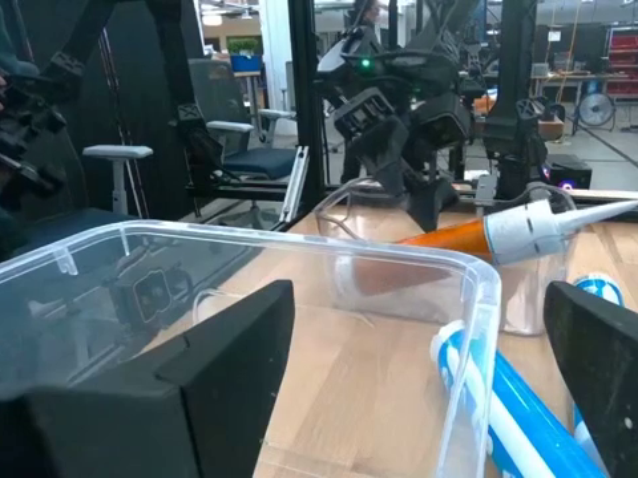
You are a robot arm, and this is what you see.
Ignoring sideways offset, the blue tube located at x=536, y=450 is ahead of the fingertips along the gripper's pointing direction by 9 centimeters.
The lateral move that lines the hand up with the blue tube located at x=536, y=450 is 8 centimeters to the right.
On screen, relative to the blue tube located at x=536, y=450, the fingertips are higher.
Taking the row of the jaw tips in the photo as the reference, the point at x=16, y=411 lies below it.
